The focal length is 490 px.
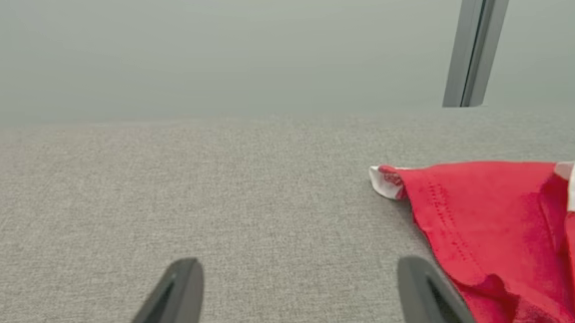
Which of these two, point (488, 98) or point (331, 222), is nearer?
point (331, 222)

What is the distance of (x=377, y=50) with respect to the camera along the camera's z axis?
70.1cm

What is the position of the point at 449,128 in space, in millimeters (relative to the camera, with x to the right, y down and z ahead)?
(126, -26, 380)

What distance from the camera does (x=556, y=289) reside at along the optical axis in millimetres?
197

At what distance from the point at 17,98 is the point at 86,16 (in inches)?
6.20

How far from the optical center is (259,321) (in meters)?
0.20

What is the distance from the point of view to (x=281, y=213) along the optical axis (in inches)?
10.81

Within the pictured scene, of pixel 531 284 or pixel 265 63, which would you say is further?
pixel 265 63

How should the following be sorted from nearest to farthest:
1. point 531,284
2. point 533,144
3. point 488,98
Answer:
point 531,284
point 533,144
point 488,98

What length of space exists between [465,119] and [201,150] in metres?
0.21

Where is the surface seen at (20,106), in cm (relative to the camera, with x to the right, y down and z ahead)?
(-36.8, -7.5, 71.1)

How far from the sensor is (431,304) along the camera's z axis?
0.08 metres

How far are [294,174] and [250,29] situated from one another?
1.341 ft

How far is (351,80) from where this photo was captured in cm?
72.0

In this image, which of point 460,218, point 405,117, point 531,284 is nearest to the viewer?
point 531,284

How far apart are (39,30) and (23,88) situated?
86 millimetres

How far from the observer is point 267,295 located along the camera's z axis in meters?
0.22

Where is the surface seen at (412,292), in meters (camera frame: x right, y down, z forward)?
(0.024, 0.025, 0.090)

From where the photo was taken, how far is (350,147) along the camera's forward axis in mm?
354

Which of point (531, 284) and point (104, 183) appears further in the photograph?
point (104, 183)

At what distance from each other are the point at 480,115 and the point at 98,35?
49.6 cm

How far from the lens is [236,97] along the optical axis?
72.2 centimetres

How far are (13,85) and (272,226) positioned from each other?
0.58 m
